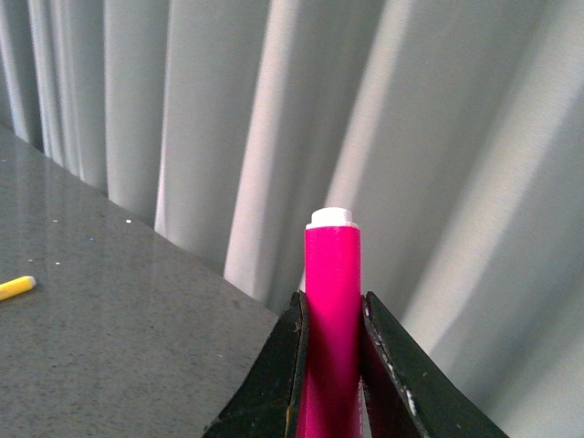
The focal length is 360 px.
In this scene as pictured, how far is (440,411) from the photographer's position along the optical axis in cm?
6.0

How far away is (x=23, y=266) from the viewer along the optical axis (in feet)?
1.461

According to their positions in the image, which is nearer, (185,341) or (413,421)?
(413,421)

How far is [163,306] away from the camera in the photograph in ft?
1.477

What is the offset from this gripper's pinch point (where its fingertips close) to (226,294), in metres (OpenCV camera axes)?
(-0.100, 0.076, 0.407)

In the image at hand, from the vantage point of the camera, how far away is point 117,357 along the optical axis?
0.365 metres

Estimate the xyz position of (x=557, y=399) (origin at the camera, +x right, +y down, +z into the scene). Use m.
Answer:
(0.254, 0.169, 0.345)

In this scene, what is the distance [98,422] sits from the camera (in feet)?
0.995

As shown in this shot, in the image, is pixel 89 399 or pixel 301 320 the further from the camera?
pixel 89 399

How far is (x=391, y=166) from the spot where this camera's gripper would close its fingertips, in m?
0.295

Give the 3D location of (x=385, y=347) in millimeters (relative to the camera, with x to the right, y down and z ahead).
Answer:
(19, 25, 75)

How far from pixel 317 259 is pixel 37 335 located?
0.391 m

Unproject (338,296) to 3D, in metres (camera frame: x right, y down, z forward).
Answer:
(0.011, 0.018, 0.090)

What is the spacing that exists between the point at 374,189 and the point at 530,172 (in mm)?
140

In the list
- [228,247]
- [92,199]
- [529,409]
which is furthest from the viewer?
[92,199]

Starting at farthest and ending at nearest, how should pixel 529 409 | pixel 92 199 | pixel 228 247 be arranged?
pixel 92 199, pixel 228 247, pixel 529 409

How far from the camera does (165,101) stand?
527 mm

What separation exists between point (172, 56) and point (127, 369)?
0.377 metres

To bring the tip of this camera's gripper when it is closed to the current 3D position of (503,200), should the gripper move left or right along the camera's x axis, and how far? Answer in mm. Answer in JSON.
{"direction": "right", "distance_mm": 179}

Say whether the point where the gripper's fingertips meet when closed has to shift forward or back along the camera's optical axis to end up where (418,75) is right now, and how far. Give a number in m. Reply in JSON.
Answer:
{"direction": "forward", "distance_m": 0.230}

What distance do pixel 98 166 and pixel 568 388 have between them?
2.453ft

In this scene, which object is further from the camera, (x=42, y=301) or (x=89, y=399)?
(x=42, y=301)

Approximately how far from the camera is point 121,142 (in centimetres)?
58.8

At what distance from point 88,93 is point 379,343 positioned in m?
0.697

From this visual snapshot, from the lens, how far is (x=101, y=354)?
36.3 centimetres

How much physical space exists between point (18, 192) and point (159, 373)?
0.460 metres

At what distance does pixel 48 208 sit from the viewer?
1.919 ft
